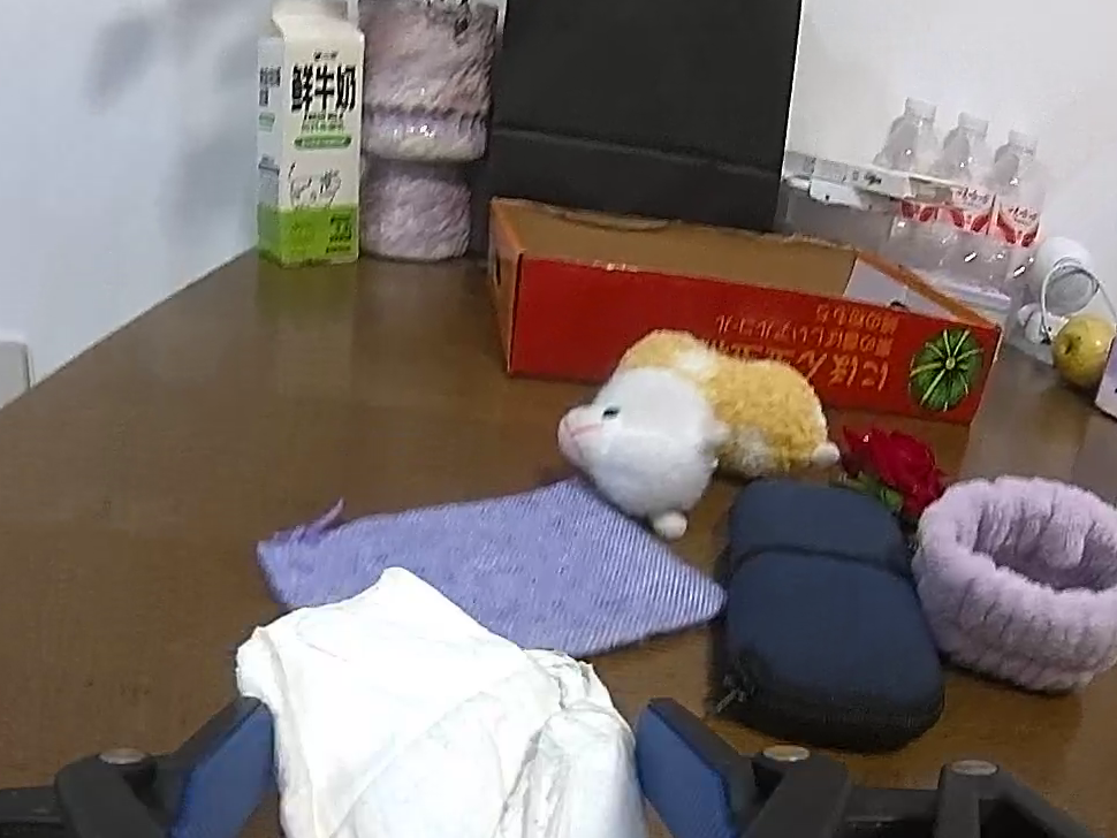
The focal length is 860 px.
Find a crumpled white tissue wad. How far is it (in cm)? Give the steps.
Location: (449, 775)
Endpoints: (274, 748), (638, 785)
Apparent size = sqrt((638 - 274)^2 + (785 - 748)^2) = 366 px
Actual size ≈ 6.2 cm
Distance = focal length * actual size / apparent size = 860 * 6.2 / 366 = 14.6 cm
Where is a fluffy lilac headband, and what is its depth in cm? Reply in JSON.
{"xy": [1039, 585], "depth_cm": 23.3}
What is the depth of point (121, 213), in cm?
87.0
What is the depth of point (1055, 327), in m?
0.720
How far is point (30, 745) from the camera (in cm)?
20.9
